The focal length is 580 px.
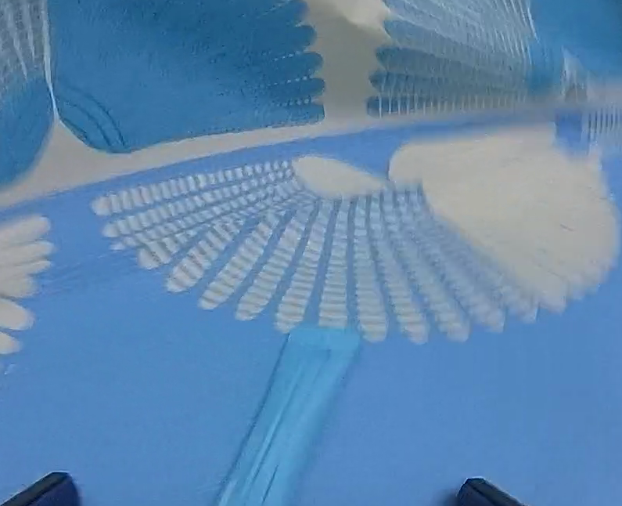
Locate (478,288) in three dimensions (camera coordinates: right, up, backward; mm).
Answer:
(61, -12, -207)

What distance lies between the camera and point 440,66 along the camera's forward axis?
1.043ft

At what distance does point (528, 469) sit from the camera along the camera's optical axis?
0.462 feet

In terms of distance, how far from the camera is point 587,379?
0.168 m

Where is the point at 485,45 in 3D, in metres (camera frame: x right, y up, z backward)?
(0.104, 0.126, -0.325)

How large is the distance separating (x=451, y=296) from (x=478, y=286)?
0.043ft

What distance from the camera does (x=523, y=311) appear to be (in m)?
0.196

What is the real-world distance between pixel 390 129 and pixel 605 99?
0.173 metres

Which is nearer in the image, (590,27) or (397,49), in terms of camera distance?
(397,49)

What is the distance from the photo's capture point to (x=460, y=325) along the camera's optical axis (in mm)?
190

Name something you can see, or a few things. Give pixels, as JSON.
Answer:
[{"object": "pale blue see-through strip", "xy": [279, 447]}]

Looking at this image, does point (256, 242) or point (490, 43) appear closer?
point (256, 242)

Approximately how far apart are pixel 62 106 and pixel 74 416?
0.168 m

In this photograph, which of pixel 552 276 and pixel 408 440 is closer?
pixel 408 440

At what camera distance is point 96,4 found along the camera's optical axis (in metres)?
0.252

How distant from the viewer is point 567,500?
0.430ft

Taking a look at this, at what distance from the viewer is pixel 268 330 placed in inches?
7.48
